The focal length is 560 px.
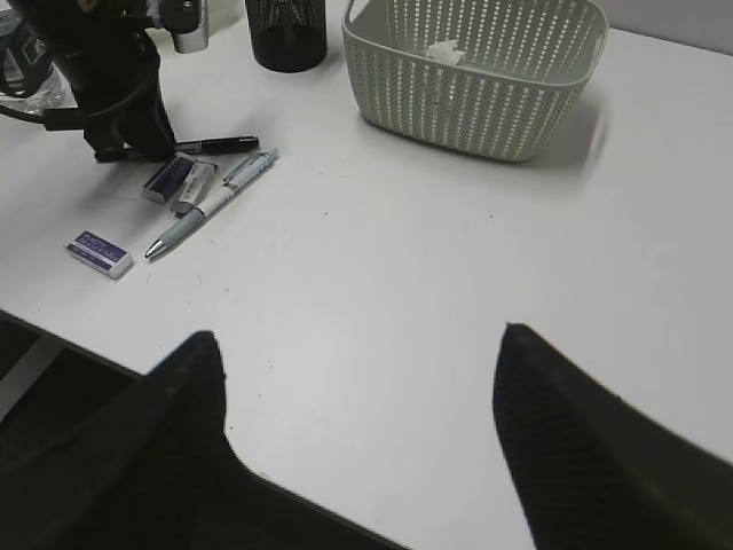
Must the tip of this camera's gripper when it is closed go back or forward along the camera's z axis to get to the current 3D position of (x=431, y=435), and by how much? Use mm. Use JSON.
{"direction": "forward", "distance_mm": 216}

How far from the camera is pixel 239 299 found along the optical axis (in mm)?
396

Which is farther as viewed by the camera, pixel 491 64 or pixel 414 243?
pixel 491 64

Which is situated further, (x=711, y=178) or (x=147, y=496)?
(x=711, y=178)

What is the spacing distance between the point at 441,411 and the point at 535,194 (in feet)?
0.69

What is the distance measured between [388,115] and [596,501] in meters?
0.44

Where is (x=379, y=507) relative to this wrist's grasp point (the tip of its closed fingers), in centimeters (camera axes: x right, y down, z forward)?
(0.7, 11.5, 19.1)

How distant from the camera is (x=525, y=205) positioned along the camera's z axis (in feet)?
1.49

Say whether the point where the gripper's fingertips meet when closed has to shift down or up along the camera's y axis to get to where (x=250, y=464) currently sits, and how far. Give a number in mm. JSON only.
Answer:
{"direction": "down", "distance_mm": 96}

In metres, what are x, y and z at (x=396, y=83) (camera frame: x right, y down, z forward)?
(0.022, -0.137, 0.452)

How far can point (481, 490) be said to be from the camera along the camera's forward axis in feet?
1.04

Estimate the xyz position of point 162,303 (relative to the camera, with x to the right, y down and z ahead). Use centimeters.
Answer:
(-14.4, 3.5, 39.4)

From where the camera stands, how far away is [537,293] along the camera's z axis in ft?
1.32

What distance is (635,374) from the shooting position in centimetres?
36.4

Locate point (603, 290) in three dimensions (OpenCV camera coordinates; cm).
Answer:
(16.7, 2.6, 40.4)

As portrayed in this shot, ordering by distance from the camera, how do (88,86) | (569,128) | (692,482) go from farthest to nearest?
1. (569,128)
2. (88,86)
3. (692,482)

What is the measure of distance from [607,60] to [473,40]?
0.485ft

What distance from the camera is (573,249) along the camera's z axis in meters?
0.43

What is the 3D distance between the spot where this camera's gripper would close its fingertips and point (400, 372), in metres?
0.25

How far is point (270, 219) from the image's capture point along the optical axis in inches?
17.43

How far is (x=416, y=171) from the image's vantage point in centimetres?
47.9

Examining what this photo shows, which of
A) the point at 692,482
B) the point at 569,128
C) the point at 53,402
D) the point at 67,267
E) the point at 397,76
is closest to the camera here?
the point at 692,482

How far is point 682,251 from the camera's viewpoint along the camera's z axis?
42.8 cm

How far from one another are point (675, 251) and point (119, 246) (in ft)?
1.37

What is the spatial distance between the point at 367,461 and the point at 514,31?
41.0 cm

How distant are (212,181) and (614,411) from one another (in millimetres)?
427

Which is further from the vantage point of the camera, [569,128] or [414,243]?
[569,128]
